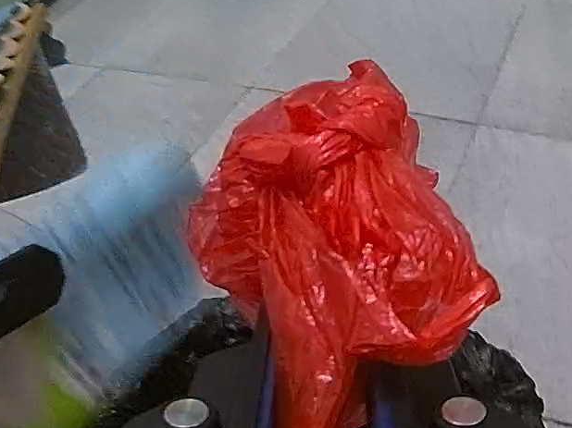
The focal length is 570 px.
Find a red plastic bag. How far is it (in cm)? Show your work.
Pixel: (318, 219)
Edges: (243, 311), (449, 210)
Span in pixels = √((449 − 243)² + (311 − 210)²) = 229 px
True span ≈ 4.7 cm
Distance from the camera = focal length × true span / span in pixels = 570 × 4.7 / 229 = 11.7 cm
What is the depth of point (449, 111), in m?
1.026
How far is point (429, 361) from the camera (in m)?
0.085
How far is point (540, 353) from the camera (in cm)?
65.5
